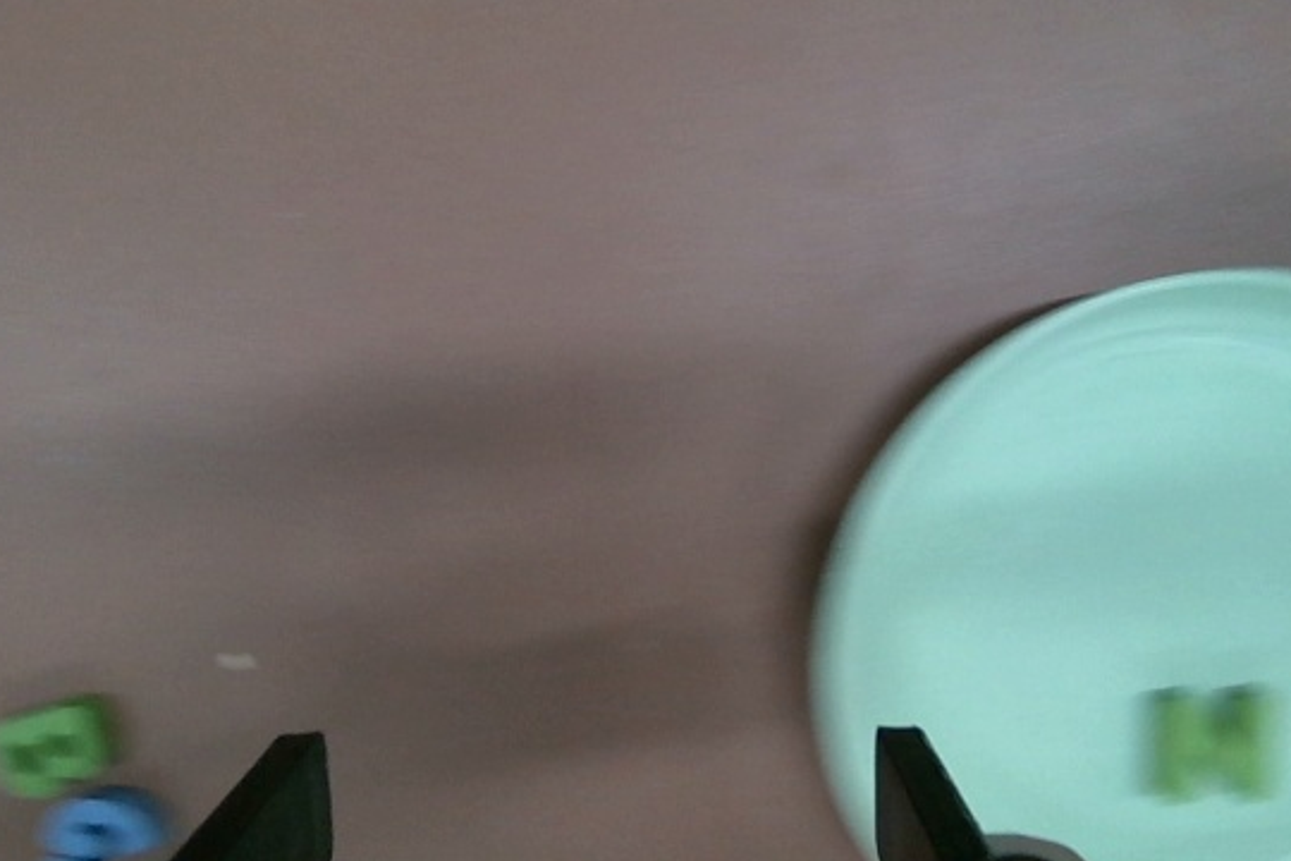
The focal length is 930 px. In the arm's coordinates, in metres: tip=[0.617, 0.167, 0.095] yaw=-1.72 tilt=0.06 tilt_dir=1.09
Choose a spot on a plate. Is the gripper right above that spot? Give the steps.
Plate: pixel (1043, 546)
Going straight down, the gripper lands at: (643, 585)
Error right in the picture: about 0.110 m
Error up in the picture: about 0.013 m
Picture right, in the arm's axes = (cos(yaw), sin(yaw)) = (cos(-1.72), sin(-1.72)) = (-0.149, -0.989)
Picture up, in the arm's axes = (-sin(yaw), cos(yaw)) = (0.989, -0.149)
Move = error right * picture right + error up * picture up = 0.110 * (-0.149, -0.989) + 0.013 * (0.989, -0.149) = (-0.004, -0.111) m
Goal = tip + move = (0.617, 0.167) + (-0.004, -0.111) = (0.613, 0.056) m
Distance to move = sqrt((-0.004)^2 + (-0.111)^2) = 0.111 m
Lined up (within 0.02 m)? 0.111 >= 0.02, so no
